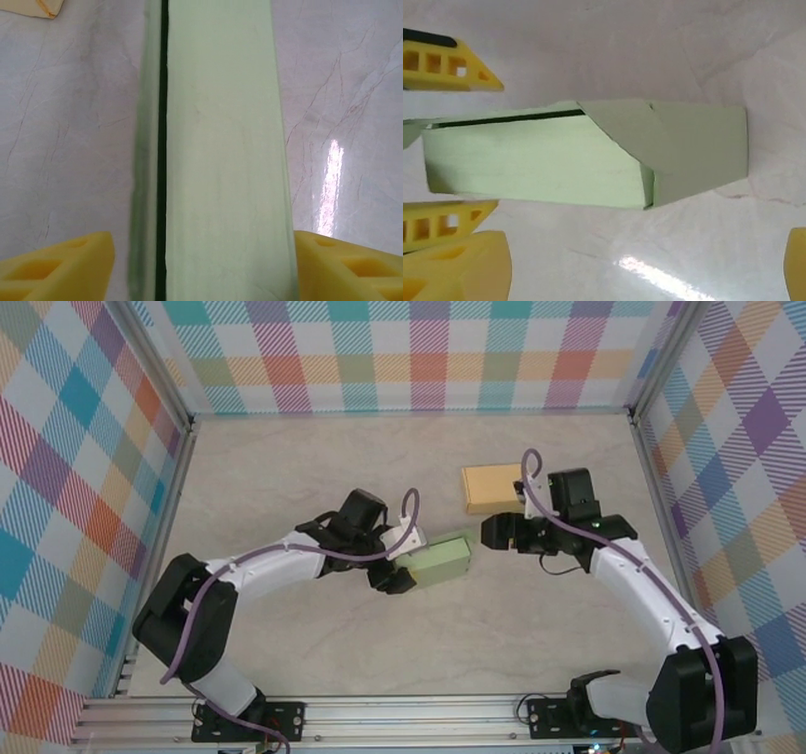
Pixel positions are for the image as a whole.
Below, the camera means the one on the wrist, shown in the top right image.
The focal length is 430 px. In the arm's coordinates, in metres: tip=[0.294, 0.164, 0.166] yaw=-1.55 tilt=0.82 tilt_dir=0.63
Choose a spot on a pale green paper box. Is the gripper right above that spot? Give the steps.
Pale green paper box: pixel (590, 154)
Going straight down, the gripper lands at: (802, 202)
Offset right in the image ≈ -0.058 m
Offset up in the image ≈ 0.024 m
Image right, in the arm's axes = (cos(yaw), sin(yaw)) = (cos(-1.55), sin(-1.55)) = (0.021, -1.000)
Image up, in the arm's axes = (-sin(yaw), cos(yaw)) = (1.000, 0.021)
Move = offset right · image right + offset up · image up = -0.058 · (0.021, -1.000) + 0.024 · (1.000, 0.021) = (0.023, 0.059) m
Target = tip + move = (0.294, 0.164) + (0.023, 0.059) = (0.317, 0.223) m
Length of the move = √(0.023² + 0.059²) = 0.063 m
Lined up (within 0.02 m)? 0.063 ≥ 0.02, so no
